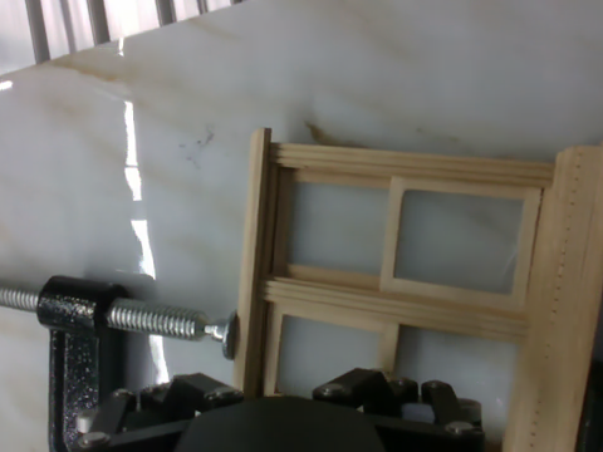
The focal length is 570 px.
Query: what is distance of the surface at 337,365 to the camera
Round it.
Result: 11in.
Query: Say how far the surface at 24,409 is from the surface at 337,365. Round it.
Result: 8in.
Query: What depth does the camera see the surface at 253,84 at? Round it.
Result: 11in.
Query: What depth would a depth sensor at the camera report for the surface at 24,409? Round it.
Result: 13in.
